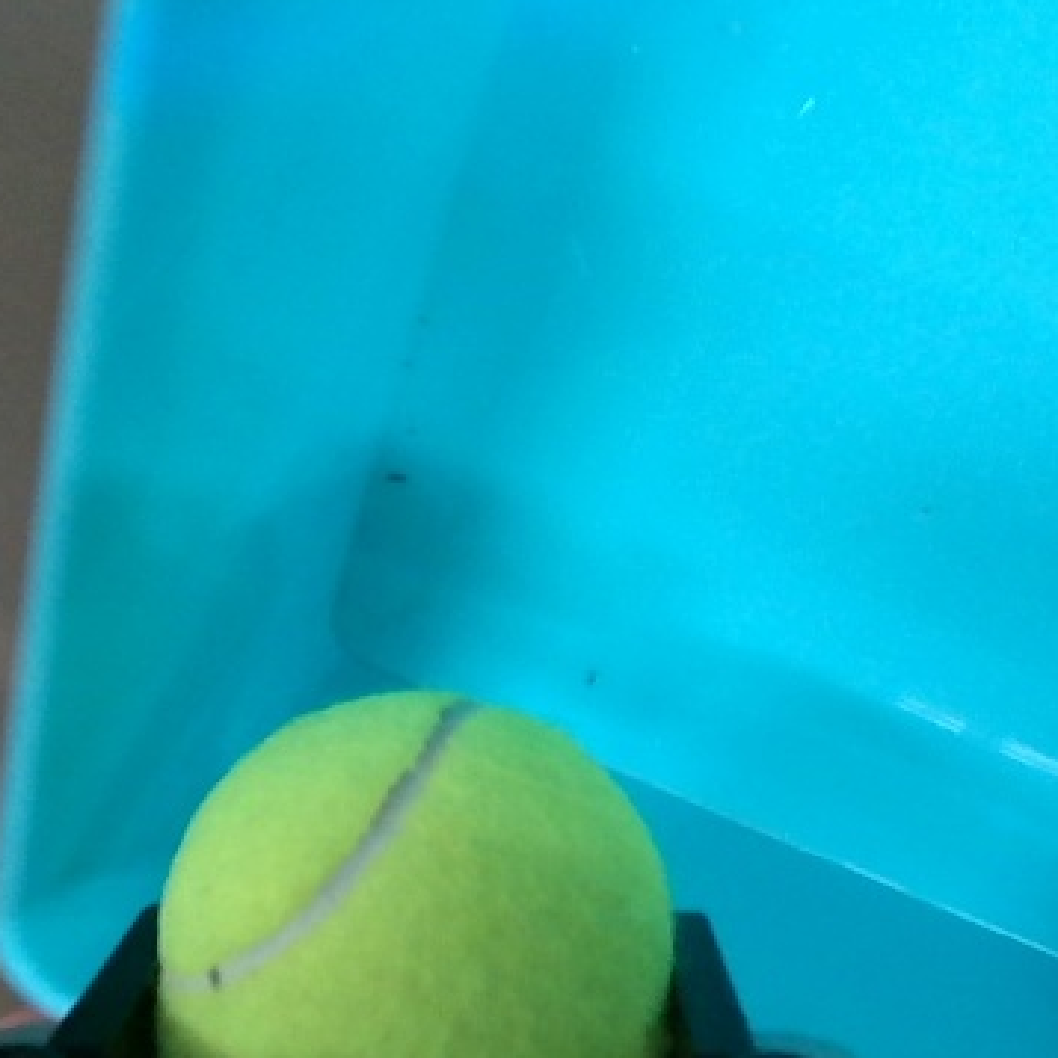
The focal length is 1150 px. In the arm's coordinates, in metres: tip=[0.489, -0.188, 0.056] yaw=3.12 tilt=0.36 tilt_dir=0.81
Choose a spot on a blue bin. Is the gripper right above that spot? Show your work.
Blue bin: pixel (194, 368)
Spot straight below the gripper: (567, 649)
Gap right in the image ≈ -0.039 m
Gap up in the image ≈ 0.079 m
Image right, in the arm's axes = (cos(yaw), sin(yaw)) = (cos(3.12), sin(3.12)) = (-1.000, 0.022)
Image up, in the arm's axes = (-sin(yaw), cos(yaw)) = (-0.022, -1.000)
Move = gap right · image right + gap up · image up = -0.039 · (-1.000, 0.022) + 0.079 · (-0.022, -1.000) = (0.037, -0.080) m
Goal = tip + move = (0.489, -0.188) + (0.037, -0.080) = (0.526, -0.268) m
Length of the move = √(0.037² + (-0.080)²) = 0.088 m
Lined up (within 0.02 m)? 0.088 ≥ 0.02, so no
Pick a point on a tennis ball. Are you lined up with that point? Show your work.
Tennis ball: pixel (416, 964)
Spot straight below the gripper: (567, 649)
Gap right in the image ≈ 0.010 m (measured in the arm's xy plane; from this camera angle, the point appears left of the landing spot)
Gap up in the image ≈ 0.033 m (measured in the arm's xy plane; from this camera angle, the point appears below the landing spot)
Image right, in the arm's axes = (cos(yaw), sin(yaw)) = (cos(3.12), sin(3.12)) = (-1.000, 0.022)
Image up, in the arm's axes = (-sin(yaw), cos(yaw)) = (-0.022, -1.000)
Move = gap right · image right + gap up · image up = 0.010 · (-1.000, 0.022) + 0.033 · (-0.022, -1.000) = (-0.011, -0.033) m
Goal = tip + move = (0.489, -0.188) + (-0.011, -0.033) = (0.478, -0.221) m
Length of the move = √((-0.011)² + (-0.033)²) = 0.035 m
Lined up (within 0.02 m)? 0.035 ≥ 0.02, so no
